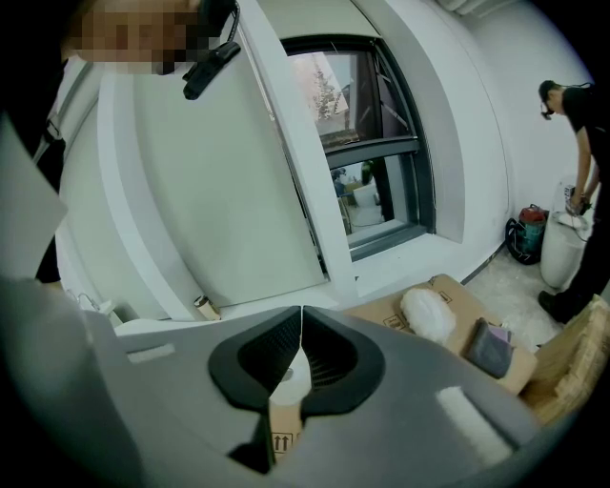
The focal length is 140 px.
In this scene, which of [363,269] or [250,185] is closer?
[250,185]

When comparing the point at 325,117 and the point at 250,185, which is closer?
the point at 250,185

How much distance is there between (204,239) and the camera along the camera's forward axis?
682 mm

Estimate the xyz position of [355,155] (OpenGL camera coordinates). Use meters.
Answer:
(0.274, 0.458, -0.693)

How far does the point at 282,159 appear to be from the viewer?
0.58 meters

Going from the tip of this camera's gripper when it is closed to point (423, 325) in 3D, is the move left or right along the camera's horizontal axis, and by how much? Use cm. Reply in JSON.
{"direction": "right", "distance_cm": 31.7}

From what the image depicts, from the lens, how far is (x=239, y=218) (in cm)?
65.7

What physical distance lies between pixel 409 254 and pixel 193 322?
1.38m

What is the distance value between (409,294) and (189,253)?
3.470 ft

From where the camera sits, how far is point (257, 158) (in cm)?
57.1

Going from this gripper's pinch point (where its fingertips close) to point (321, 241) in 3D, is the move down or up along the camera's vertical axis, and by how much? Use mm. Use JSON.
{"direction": "up", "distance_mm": 46}

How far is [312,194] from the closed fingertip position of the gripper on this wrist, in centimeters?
41.1

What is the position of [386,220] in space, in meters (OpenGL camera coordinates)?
(0.822, 0.194, -1.325)

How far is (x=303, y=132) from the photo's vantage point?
15.50 inches

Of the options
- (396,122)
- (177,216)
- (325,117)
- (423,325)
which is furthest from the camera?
(325,117)

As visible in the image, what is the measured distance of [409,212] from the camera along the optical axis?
102.8cm

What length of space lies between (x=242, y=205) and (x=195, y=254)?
0.42 meters

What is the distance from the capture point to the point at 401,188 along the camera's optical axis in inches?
40.03

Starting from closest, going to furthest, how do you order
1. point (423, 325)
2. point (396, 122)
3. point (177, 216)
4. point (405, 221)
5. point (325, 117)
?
point (423, 325) → point (177, 216) → point (396, 122) → point (405, 221) → point (325, 117)

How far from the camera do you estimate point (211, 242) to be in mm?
689

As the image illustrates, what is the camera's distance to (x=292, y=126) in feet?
1.26

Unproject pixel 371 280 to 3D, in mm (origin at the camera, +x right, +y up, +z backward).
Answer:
(357, -219, -716)

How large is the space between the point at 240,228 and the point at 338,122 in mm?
1503

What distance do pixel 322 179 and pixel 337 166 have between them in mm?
351

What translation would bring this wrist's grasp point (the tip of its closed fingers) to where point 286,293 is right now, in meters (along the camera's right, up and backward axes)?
(-0.102, -0.265, -0.717)

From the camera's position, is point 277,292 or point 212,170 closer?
point 212,170

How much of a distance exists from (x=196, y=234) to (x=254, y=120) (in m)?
0.64
